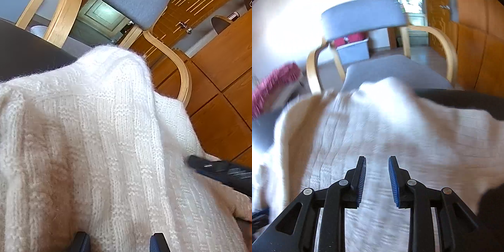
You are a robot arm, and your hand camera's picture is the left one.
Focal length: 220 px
Camera-to-white sweater at pixel column 39, row 180 range? Measure in centimetres.
11.5cm.
depth of pixel column 23, row 184
Measure in centimetres.
10.7cm.
Pixel column 244, row 159 is how far from the white sweater at pixel column 39, row 180? Measure in centimetres.
109.7cm.
Can you tell how far pixel column 57, row 165 is from the camera? Measure in centimetres.
13.3cm.
If you measured straight from pixel column 37, row 243 to pixel column 217, row 43 with a ruler, what would you get? Measure in centimetres.
151.7cm.
In terms of depth, which comes first from the camera: pixel column 37, row 243 or pixel column 112, row 29?
Pixel column 37, row 243.
